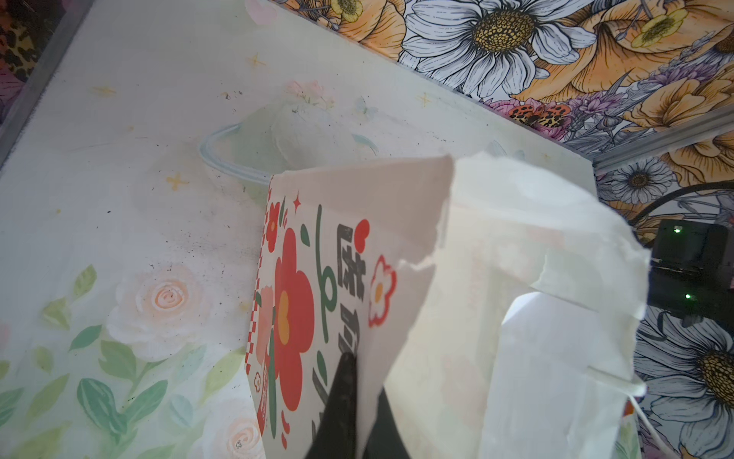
Question: Would you say the surface at (86, 58) is behind the surface at (639, 362), depth-wise, from the camera's view?
Options: No | Yes
Answer: No

Question: Would you say the surface at (99, 343) is behind the surface at (85, 23), depth-wise, from the camera's view?
Options: No | Yes
Answer: No

Question: Would you say the surface at (64, 254) is behind the surface at (596, 18), depth-wise, from the camera's view?
Options: No | Yes
Answer: No

Question: So how far away from us is the surface at (281, 367) in this picture?
Options: 8.5 centimetres | 15.9 centimetres | 4.5 centimetres | 29.9 centimetres
Answer: 15.9 centimetres

Question: Estimate the true distance between the surface at (596, 18) and the surface at (86, 58).
Options: 162.8 centimetres | 77.0 centimetres | 344.6 centimetres
Answer: 77.0 centimetres

Question: Any idea how far the surface at (85, 23) is from the surface at (281, 367)?
Options: 81.3 centimetres | 47.7 centimetres | 138.5 centimetres
Answer: 47.7 centimetres

